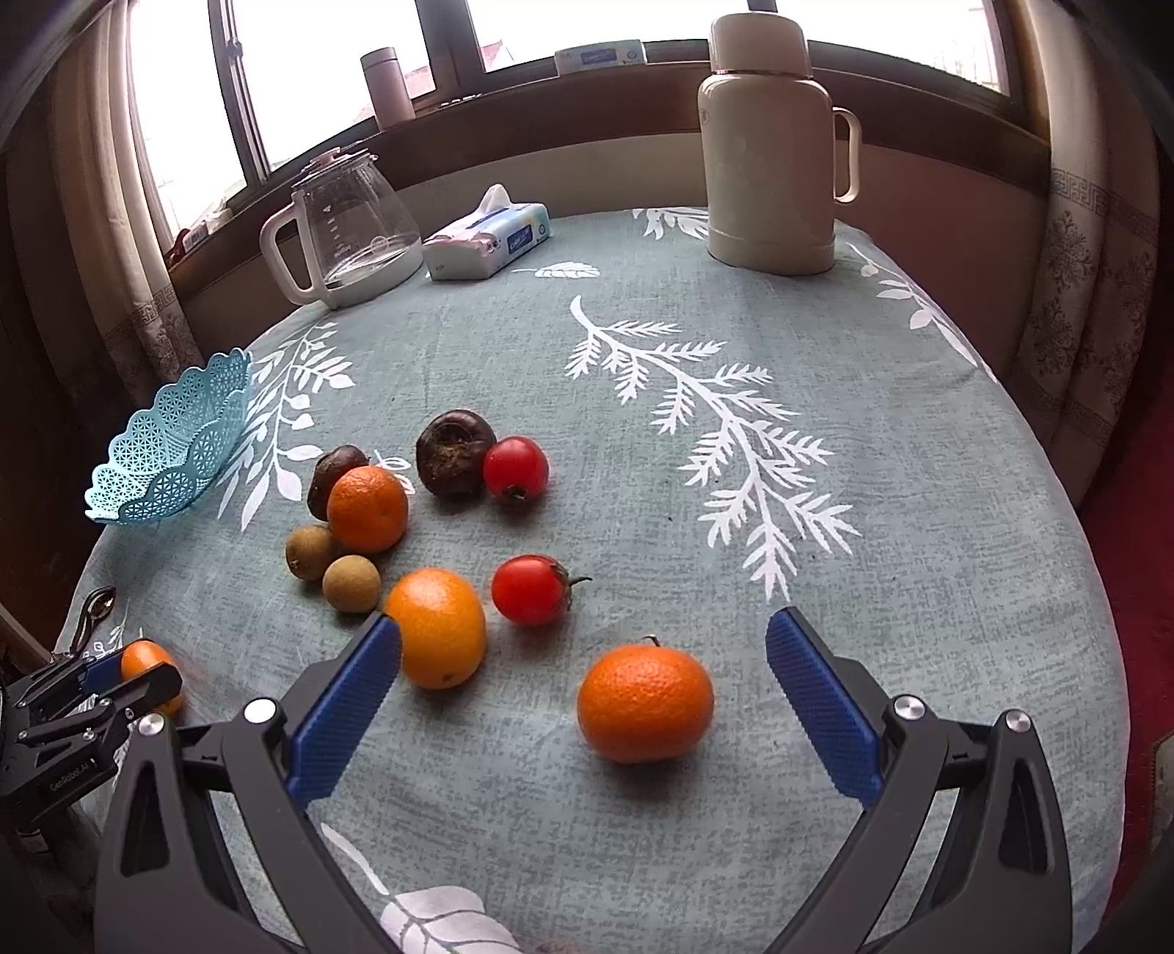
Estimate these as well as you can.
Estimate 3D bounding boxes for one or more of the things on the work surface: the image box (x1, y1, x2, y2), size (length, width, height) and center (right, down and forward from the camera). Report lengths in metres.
1. orange fruit: [577, 641, 714, 764], [0.035, 0.030, 0.032], [0.017, 0.066, 0.114] m
2. red cherry tomato: [491, 555, 590, 626], [0.031, 0.019, 0.020], [-0.017, 0.042, 0.154] m
3. red cherry tomato: [484, 436, 549, 501], [0.027, 0.023, 0.021], [-0.030, 0.000, 0.197] m

